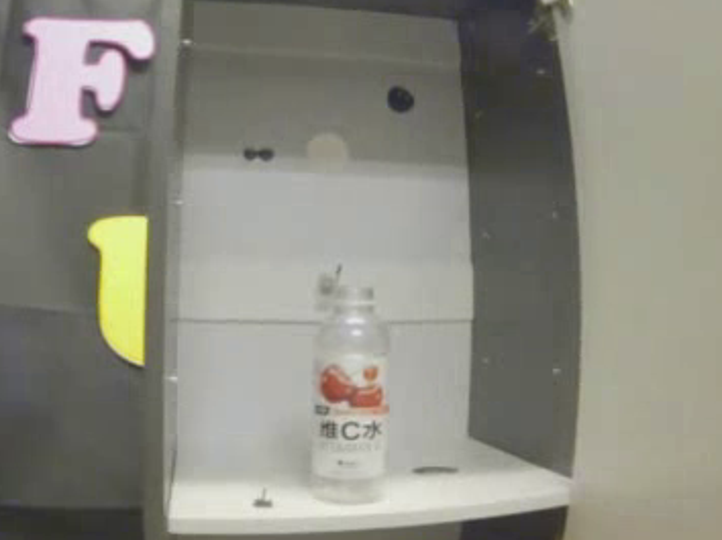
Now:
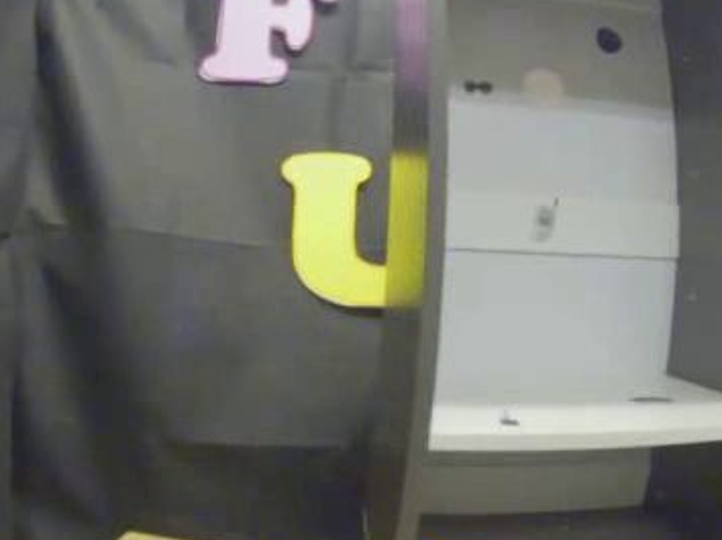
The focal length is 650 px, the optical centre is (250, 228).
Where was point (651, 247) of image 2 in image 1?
[445, 310]
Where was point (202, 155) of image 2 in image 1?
[10, 219]
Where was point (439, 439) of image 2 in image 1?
[179, 522]
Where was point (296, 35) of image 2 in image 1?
[107, 95]
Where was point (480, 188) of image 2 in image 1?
[256, 257]
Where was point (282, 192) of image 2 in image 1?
[88, 256]
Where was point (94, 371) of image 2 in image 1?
out of view
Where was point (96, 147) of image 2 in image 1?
out of view
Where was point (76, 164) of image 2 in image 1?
out of view
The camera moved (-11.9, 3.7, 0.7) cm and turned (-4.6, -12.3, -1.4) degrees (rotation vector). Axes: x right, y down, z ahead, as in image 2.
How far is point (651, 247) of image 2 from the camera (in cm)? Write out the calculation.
In image 1: (445, 310)
Lens distortion: too large to triangulate
Depth by eye ≈ 78.2 cm
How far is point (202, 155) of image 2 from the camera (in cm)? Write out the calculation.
In image 1: (10, 219)
Lens distortion: too large to triangulate
Depth by eye ≈ 136.4 cm
